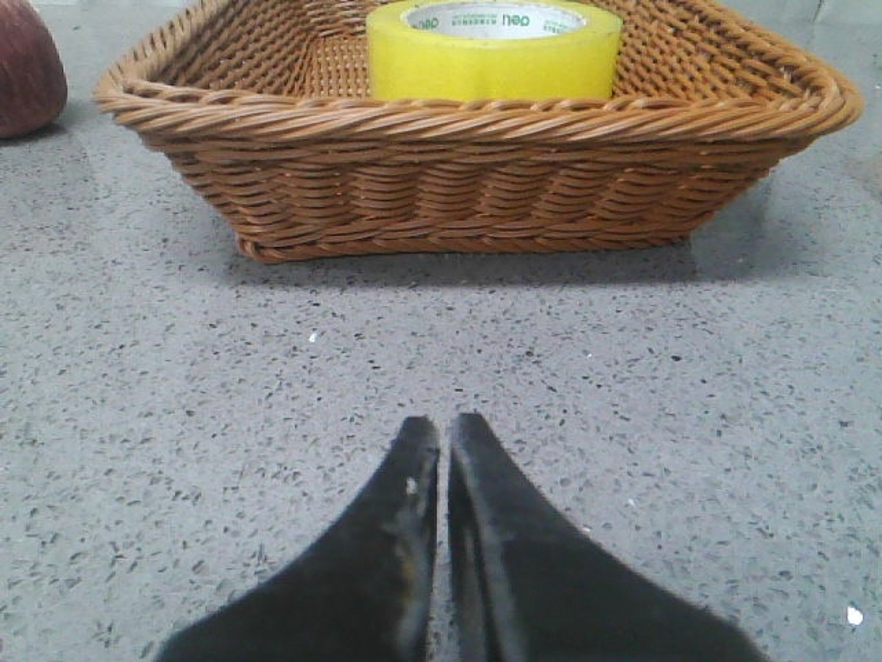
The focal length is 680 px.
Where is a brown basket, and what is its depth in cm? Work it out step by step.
Position in the image: (644, 162)
Opposite edges: (135, 131), (834, 131)
Size in the image = 834 - 135 = 699 px
Real size: about 20.3 cm
Distance = focal length * real size / size in the image = 680 * 20.3 / 699 = 19.7 cm
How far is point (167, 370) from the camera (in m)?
0.202
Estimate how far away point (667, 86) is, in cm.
31.8
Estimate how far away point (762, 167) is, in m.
0.221
